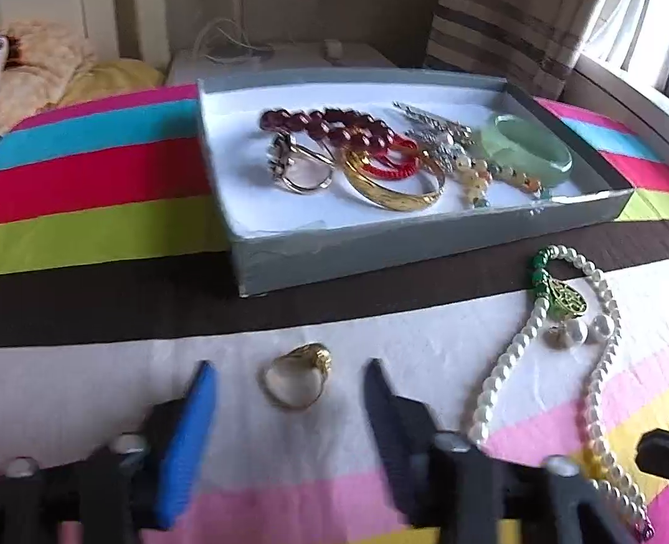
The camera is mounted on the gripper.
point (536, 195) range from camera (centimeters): 23.7
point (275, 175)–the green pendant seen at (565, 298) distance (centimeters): 16.9
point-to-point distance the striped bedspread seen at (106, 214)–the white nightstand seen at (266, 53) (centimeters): 74.4
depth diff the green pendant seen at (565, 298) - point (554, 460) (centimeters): 10.2
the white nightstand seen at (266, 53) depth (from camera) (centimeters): 76.2
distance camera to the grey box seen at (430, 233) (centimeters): 16.6
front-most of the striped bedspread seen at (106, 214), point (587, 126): striped bedspread seen at (106, 214)
